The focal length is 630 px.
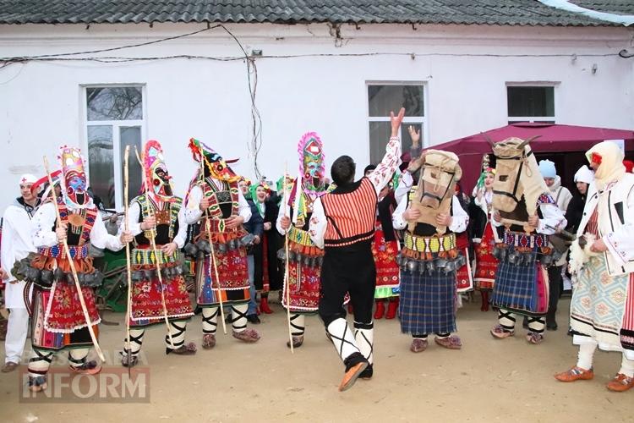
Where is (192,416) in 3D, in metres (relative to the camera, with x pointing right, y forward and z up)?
(-0.89, 4.52, -1.47)

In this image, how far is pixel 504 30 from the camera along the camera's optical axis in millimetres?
10461

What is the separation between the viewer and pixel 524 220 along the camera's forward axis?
584 centimetres

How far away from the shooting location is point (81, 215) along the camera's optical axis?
16.8ft

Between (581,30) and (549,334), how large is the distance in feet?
20.7

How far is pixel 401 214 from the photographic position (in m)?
5.91

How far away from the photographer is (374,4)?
10.8m

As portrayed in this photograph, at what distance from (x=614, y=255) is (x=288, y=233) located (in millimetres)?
2993

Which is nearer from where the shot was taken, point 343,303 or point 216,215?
point 343,303

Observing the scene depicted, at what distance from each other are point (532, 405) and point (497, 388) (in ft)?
1.29

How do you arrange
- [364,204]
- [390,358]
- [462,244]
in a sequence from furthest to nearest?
[462,244], [390,358], [364,204]

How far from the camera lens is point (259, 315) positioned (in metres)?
8.00

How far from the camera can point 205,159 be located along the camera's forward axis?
6281 millimetres

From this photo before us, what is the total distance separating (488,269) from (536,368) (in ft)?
7.13

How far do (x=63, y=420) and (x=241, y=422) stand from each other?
1.26 metres

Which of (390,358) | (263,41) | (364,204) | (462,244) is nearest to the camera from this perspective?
(364,204)

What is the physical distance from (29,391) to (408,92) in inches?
298

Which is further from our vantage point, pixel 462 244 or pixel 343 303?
pixel 462 244

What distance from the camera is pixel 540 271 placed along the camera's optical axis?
603 cm

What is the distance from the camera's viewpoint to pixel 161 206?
19.2 ft

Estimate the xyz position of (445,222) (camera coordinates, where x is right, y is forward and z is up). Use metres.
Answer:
(1.15, 5.66, -0.09)

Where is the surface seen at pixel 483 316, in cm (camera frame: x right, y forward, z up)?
(201, 761, -127)

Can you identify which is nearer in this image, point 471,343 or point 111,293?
point 471,343
